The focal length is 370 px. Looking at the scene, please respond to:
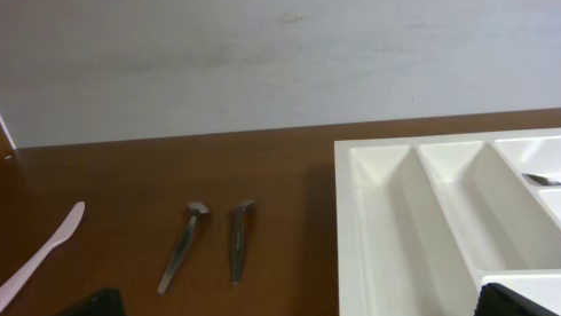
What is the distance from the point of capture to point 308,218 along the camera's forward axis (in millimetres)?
399

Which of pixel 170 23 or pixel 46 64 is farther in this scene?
pixel 46 64

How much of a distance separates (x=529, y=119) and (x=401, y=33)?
0.793ft

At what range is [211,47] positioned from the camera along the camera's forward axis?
1.921 feet

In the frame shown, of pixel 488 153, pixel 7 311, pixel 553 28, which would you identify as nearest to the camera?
pixel 7 311

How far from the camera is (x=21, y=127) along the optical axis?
2.195ft

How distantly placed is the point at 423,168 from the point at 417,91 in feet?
0.840

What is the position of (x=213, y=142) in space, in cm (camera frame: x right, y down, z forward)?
(-10.6, -2.4, 60.9)

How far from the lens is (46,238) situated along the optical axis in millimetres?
426

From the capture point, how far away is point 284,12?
0.555 meters

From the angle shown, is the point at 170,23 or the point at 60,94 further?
the point at 60,94

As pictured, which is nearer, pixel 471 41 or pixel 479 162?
pixel 479 162

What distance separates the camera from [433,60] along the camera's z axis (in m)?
0.566

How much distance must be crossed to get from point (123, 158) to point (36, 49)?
0.220 metres

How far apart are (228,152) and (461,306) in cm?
39.1

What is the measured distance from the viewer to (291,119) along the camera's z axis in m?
0.627

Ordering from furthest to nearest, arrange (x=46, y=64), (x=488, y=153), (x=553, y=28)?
(x=46, y=64)
(x=553, y=28)
(x=488, y=153)

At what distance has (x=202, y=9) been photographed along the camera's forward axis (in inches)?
22.20

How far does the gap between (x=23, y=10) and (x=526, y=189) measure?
710 mm

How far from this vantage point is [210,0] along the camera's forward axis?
21.96 inches

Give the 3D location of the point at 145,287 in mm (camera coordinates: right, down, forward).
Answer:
(-120, 117, 337)

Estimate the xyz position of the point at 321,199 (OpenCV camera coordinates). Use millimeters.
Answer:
(48, 48, 427)

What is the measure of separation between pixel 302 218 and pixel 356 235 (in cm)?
11.9
